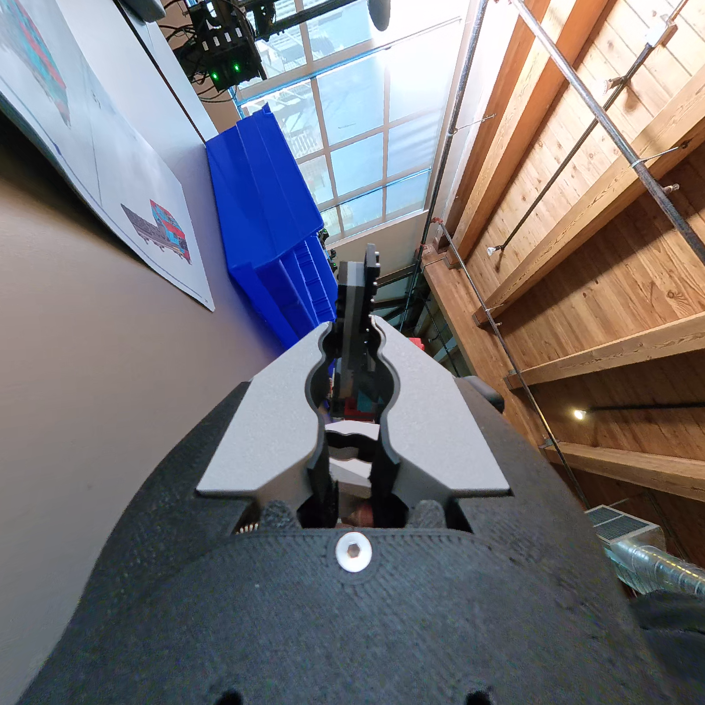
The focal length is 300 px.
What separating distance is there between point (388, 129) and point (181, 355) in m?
3.922

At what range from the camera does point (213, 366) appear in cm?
18.8

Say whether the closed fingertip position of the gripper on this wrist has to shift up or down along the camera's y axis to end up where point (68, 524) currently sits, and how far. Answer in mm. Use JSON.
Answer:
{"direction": "down", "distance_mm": 61}

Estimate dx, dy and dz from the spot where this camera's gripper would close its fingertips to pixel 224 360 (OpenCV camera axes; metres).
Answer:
(-0.090, 0.022, 0.055)

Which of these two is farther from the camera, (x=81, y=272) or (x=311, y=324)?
(x=311, y=324)

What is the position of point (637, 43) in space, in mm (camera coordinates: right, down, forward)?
(1929, -2090, 1998)

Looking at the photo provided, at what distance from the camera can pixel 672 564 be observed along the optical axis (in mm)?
2238

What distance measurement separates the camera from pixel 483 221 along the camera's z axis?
429.2 centimetres

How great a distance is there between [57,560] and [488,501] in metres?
0.103

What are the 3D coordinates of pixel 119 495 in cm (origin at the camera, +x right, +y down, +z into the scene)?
(-7.4, 4.5, 9.4)

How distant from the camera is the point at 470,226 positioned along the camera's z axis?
4278 millimetres

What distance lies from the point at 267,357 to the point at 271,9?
1.978 meters

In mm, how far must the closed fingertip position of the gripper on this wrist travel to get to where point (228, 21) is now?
1663

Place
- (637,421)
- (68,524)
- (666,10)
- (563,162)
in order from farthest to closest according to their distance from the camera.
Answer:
(637,421)
(563,162)
(666,10)
(68,524)

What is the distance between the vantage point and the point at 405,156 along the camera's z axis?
3.618 meters

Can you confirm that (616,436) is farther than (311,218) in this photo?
Yes

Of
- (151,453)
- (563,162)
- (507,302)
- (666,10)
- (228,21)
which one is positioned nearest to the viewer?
(151,453)

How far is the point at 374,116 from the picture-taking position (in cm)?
301.2

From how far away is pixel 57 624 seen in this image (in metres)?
0.068

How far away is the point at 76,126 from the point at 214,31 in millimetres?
1457

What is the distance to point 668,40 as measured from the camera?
1855 mm

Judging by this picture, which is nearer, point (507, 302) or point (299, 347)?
point (299, 347)

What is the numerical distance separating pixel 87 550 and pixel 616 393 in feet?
14.384

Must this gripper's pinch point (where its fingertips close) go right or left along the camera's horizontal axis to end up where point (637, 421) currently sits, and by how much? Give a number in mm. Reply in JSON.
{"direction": "right", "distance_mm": 3021}

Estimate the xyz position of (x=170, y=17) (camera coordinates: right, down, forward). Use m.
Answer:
(-1.076, -1.984, 1.753)

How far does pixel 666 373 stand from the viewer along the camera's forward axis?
2.658 metres

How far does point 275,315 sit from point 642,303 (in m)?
3.532
